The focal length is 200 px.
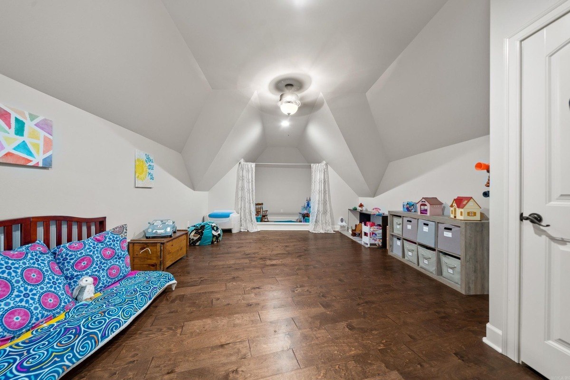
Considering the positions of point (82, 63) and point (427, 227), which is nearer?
point (82, 63)

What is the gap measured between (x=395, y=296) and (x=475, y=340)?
0.67 meters

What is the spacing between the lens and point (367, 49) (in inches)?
94.1

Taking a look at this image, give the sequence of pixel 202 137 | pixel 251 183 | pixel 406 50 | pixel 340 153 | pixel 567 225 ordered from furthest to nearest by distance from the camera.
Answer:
pixel 251 183
pixel 340 153
pixel 202 137
pixel 406 50
pixel 567 225

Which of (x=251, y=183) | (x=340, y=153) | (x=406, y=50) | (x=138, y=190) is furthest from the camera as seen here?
(x=251, y=183)

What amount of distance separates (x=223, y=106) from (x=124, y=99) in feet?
5.17

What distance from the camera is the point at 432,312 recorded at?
1.83 meters

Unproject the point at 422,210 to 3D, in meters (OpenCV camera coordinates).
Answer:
(2.09, 0.31, 3.04)

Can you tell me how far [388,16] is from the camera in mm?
1960

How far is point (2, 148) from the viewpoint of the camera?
1.41 meters

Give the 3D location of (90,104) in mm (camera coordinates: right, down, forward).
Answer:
(-1981, -871, 2039)

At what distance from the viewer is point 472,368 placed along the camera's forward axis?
125 cm

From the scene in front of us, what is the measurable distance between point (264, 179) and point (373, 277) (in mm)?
6151

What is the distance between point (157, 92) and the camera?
2.60 meters

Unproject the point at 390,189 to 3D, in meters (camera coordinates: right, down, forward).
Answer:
(2.29, -0.02, 4.36)

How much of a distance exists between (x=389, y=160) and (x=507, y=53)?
3.08 m

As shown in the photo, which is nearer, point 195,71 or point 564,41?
point 564,41

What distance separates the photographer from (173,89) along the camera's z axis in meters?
2.74

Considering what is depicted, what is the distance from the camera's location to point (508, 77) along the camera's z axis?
134 cm

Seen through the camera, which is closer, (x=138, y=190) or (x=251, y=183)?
(x=138, y=190)

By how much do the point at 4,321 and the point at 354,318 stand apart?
233cm

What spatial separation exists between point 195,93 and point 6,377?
323 cm

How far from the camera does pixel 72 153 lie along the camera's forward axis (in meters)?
1.93
